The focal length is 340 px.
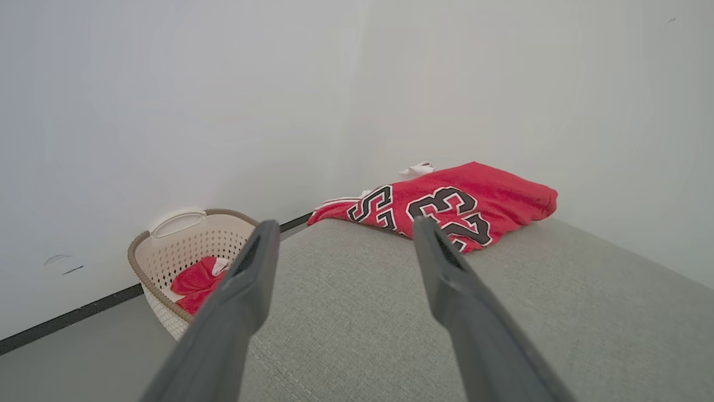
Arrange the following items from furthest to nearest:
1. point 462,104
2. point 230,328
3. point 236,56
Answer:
point 462,104 > point 236,56 > point 230,328

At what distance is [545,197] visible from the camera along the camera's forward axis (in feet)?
1.480

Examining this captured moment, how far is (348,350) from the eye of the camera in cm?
27.5

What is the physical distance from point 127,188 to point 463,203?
0.529m

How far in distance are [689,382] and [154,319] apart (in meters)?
0.705

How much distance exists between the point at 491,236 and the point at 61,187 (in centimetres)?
60.0

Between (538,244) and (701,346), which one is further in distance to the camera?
(538,244)

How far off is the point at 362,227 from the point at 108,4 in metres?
0.451

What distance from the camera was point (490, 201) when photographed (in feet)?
1.361

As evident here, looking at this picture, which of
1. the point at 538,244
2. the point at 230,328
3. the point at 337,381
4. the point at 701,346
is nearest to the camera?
the point at 230,328

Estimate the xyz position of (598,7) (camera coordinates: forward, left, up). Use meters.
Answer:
(0.539, -0.408, 0.325)

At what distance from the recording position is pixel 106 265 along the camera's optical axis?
0.572 meters

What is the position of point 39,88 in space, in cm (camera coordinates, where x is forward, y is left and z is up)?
(39.9, 41.1, 14.4)

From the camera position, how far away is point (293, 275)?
0.335 m

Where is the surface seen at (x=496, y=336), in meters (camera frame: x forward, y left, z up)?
(0.065, -0.026, -0.025)

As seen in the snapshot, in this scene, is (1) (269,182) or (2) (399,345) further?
(1) (269,182)

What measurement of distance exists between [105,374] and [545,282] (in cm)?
61.6

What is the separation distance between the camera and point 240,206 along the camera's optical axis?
759 mm

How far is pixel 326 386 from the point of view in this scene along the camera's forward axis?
0.252m

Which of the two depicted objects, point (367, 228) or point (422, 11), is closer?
point (367, 228)

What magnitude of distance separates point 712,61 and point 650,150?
0.516 feet

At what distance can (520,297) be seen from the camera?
0.336 meters

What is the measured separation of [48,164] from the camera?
0.445 meters
